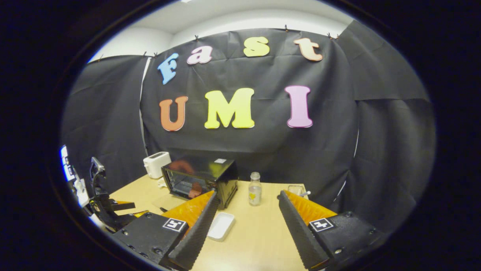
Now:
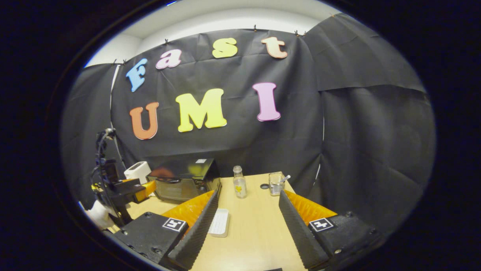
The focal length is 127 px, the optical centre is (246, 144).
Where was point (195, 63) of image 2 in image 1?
[226, 61]
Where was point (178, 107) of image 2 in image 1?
[206, 104]
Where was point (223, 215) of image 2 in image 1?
[227, 219]
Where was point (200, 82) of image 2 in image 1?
[231, 80]
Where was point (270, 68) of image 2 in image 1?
[304, 71]
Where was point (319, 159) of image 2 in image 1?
[346, 176]
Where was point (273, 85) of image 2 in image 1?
[307, 89]
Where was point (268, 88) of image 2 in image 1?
[301, 92]
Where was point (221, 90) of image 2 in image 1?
[252, 90]
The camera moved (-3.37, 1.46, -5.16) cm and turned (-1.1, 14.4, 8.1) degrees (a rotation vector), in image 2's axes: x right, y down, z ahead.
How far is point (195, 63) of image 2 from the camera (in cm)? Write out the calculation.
In image 1: (226, 61)
Lens distortion: too large to triangulate
Depth by eye ≈ 71.3 cm
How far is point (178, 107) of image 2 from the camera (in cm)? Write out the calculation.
In image 1: (206, 104)
Lens distortion: too large to triangulate
Depth by eye ≈ 78.2 cm
